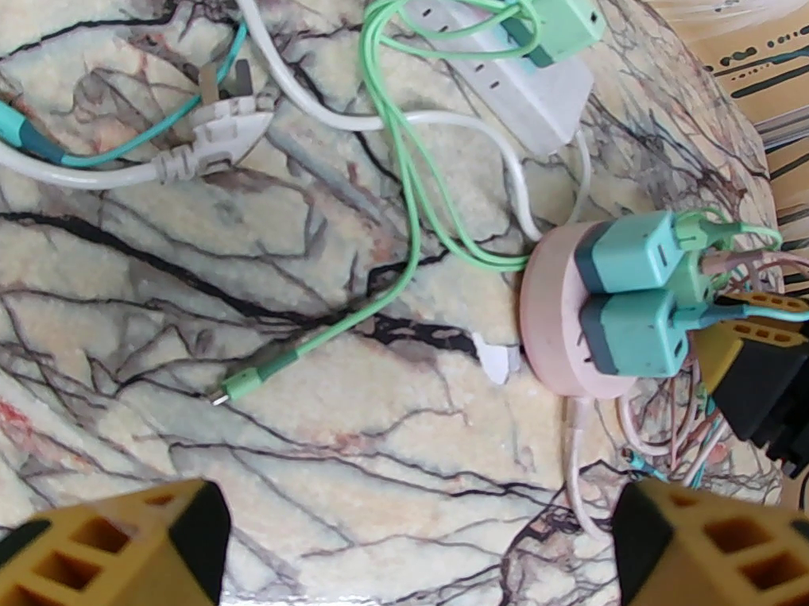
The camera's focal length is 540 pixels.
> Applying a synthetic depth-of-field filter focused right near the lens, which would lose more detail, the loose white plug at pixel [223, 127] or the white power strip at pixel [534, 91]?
the white power strip
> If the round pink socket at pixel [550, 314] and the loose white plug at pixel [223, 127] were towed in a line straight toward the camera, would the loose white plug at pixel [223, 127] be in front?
yes
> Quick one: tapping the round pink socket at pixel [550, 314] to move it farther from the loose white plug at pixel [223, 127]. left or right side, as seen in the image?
left
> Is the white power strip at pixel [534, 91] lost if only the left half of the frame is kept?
yes
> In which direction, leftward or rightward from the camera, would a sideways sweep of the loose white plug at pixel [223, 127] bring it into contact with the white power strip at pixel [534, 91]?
rightward
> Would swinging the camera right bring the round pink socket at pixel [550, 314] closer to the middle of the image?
yes
